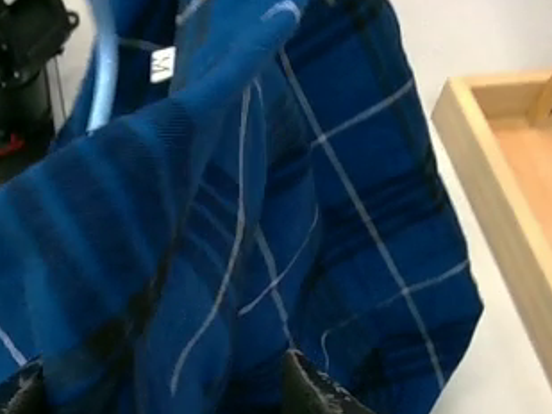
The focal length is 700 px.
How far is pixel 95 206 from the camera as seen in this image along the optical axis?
0.410ft

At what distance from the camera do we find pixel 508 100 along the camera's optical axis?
0.72 m

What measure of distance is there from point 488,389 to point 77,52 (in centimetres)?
50.4

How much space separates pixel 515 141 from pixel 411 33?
17.5cm

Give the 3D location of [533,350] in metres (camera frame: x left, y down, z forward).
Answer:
(-0.206, 0.117, 0.586)

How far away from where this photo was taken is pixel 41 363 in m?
0.12

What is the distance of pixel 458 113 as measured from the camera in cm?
68.3

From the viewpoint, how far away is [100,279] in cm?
12.6

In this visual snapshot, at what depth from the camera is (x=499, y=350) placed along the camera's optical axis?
22.83 inches

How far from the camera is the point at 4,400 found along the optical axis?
0.341 ft

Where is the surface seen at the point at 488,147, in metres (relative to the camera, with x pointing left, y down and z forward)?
(-0.184, -0.051, 0.647)

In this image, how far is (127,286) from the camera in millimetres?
130

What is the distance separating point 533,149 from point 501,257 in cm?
14.6

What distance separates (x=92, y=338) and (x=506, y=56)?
2.485 feet

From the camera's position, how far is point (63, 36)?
572mm

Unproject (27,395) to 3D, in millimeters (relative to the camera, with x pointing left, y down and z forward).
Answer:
(41, 31, 109)
